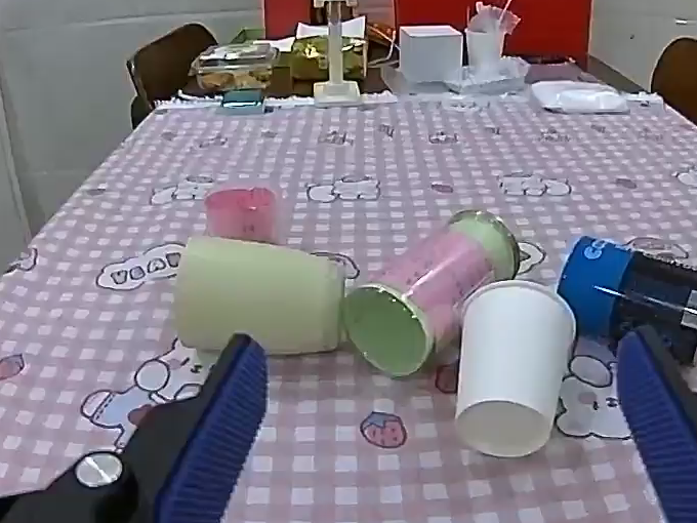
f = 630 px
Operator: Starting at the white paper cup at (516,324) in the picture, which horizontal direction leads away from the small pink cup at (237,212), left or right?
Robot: right
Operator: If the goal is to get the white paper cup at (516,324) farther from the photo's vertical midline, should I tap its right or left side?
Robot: left
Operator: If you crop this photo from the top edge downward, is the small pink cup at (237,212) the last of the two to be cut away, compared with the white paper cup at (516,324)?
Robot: no
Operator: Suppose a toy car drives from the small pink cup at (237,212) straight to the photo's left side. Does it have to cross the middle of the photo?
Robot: no
